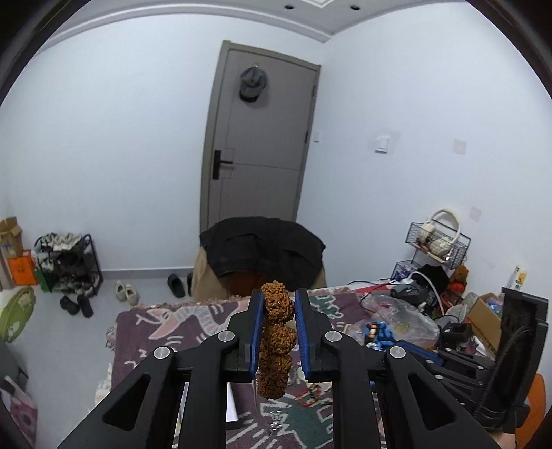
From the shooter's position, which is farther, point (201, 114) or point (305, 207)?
point (305, 207)

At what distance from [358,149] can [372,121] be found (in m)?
0.208

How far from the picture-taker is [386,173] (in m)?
1.028

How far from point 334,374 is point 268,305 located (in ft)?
0.198

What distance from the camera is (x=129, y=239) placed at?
4.845ft

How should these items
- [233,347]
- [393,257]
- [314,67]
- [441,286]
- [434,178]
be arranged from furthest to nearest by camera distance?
[314,67], [393,257], [434,178], [441,286], [233,347]

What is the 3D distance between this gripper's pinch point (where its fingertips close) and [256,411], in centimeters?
36.5

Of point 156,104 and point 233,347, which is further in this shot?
point 156,104

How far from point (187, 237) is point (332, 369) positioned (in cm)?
181.4

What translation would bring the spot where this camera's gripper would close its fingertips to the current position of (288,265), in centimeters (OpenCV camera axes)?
(4.1, 6.0, 66.3)

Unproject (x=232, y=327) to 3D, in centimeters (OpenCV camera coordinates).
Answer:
(-2.0, 3.8, 8.6)

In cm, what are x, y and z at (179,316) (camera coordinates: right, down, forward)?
(-26.7, 20.8, 50.8)

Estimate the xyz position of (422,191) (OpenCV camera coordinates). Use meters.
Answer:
(0.693, -0.234, 0.825)

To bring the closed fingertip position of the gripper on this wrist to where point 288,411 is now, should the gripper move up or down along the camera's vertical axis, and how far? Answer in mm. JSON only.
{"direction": "down", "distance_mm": 314}

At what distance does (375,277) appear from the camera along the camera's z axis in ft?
3.770

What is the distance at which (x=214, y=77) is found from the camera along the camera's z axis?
1.189 metres

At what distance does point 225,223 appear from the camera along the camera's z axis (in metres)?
0.803

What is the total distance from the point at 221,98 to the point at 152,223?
1127 millimetres

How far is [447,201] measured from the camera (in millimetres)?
704

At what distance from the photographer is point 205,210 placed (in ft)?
5.425

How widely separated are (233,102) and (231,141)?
0.324 metres

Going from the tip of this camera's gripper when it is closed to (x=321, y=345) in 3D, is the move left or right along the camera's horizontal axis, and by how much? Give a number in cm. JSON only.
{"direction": "right", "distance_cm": 1.7}

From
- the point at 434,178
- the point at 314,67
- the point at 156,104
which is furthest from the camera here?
the point at 314,67

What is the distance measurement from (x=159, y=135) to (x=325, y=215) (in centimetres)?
140.6

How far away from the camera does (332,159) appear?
146.6cm

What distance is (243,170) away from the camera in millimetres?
1631

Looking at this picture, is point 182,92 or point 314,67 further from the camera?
point 314,67
